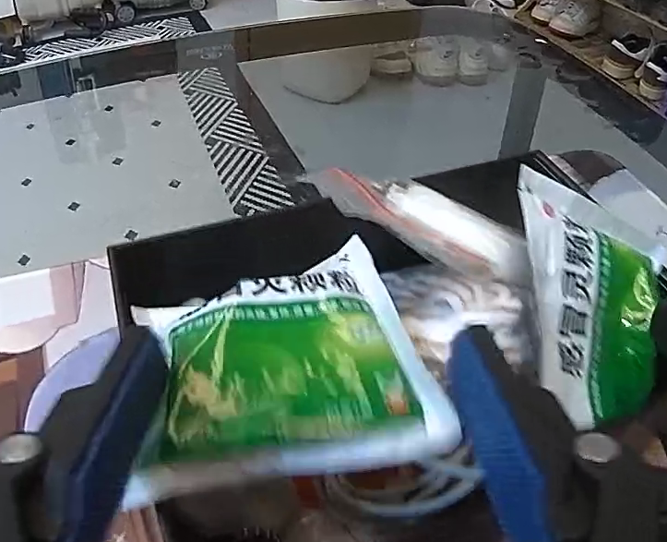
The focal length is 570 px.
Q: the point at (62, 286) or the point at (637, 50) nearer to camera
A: point at (62, 286)
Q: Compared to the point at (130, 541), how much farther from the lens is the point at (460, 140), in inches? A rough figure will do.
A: 8
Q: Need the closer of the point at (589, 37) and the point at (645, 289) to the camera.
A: point at (645, 289)
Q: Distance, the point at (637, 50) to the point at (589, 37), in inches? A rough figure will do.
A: 10
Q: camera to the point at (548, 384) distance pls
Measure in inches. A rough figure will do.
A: 5
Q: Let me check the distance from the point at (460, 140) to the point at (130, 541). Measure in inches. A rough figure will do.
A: 13
